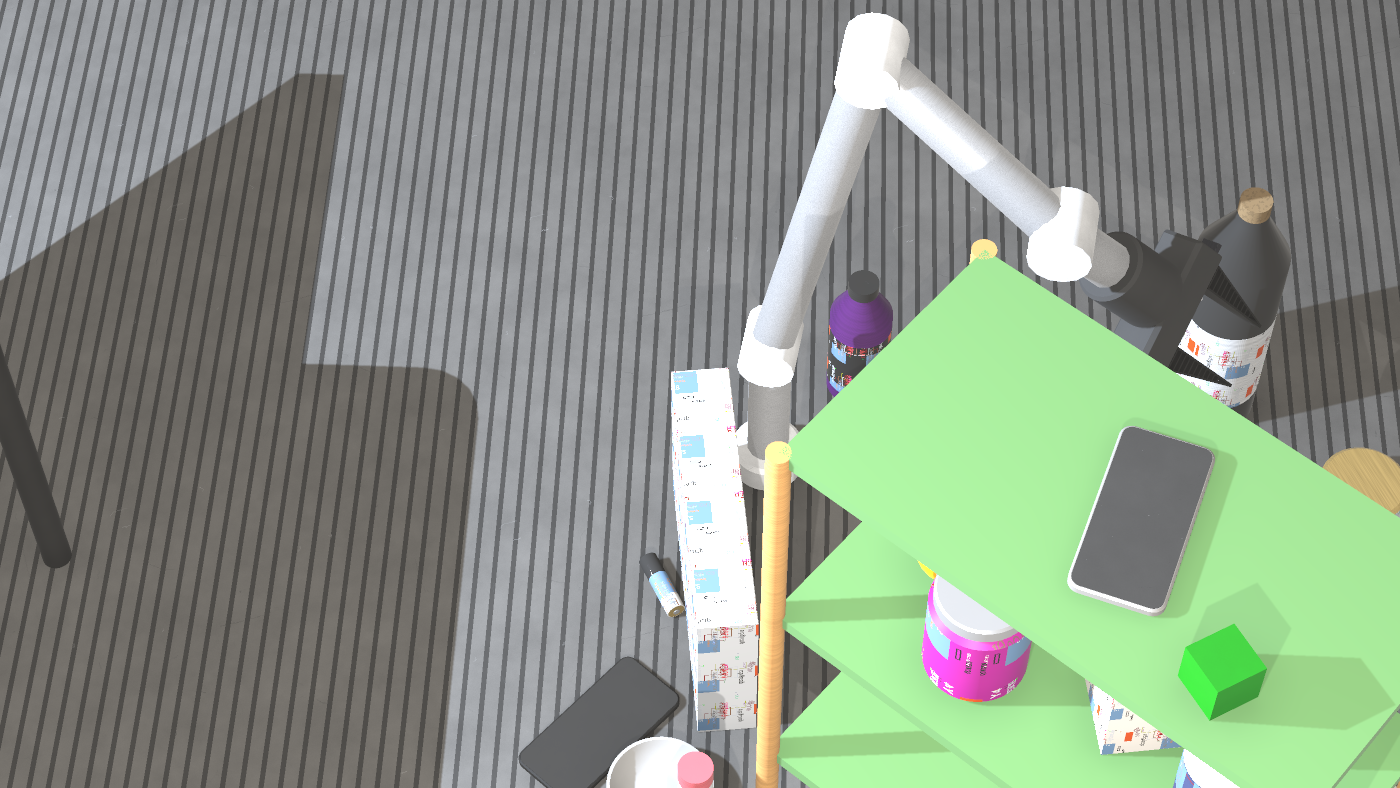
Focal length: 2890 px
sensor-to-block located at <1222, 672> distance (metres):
1.9
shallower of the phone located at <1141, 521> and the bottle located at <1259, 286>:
phone
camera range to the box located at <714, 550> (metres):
2.6
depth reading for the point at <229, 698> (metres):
2.7
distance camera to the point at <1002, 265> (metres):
2.1
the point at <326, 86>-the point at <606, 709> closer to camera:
point at <606, 709>
